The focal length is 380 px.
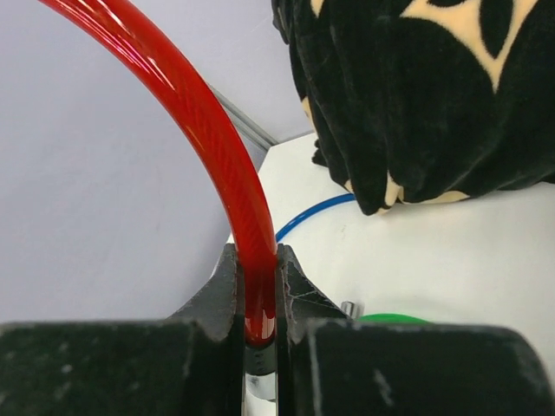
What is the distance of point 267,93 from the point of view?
30.84 inches

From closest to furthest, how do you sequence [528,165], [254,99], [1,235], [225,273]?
1. [225,273]
2. [528,165]
3. [1,235]
4. [254,99]

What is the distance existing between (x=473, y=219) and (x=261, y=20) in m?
0.46

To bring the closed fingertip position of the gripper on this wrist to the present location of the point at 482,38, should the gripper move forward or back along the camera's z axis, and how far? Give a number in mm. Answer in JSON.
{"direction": "forward", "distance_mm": 149}

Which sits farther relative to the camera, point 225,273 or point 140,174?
point 140,174

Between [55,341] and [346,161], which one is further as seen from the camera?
[346,161]

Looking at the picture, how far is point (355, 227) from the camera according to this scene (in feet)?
1.82

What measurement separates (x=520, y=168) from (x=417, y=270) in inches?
6.08

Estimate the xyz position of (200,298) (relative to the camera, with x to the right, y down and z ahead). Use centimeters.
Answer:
(-1.9, 2.2, 9.0)

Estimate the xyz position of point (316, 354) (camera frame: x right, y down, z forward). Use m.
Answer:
(0.003, 0.013, 0.033)

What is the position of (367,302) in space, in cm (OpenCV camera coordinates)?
(11.2, 11.9, 47.1)

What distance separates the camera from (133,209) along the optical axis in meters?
0.73

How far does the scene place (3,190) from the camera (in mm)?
602

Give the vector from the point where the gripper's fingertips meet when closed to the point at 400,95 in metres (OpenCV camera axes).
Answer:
(0.125, -0.127, 0.219)

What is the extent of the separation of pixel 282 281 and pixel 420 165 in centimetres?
34.0

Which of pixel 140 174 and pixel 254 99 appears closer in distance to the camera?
pixel 140 174

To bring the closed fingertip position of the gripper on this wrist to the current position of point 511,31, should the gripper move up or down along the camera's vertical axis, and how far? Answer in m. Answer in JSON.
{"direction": "up", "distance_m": 0.149}

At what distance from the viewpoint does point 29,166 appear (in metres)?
0.63

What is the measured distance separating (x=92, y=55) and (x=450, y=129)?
660mm

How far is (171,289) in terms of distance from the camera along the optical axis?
770mm

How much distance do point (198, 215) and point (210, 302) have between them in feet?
2.47

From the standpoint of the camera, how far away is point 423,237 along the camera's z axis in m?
0.46

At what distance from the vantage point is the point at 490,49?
297 millimetres

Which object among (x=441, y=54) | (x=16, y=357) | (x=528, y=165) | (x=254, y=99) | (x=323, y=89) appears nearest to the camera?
(x=16, y=357)

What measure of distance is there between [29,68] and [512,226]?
764 millimetres

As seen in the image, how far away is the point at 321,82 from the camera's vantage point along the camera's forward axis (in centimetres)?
43.6

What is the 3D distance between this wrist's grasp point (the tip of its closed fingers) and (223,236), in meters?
0.72
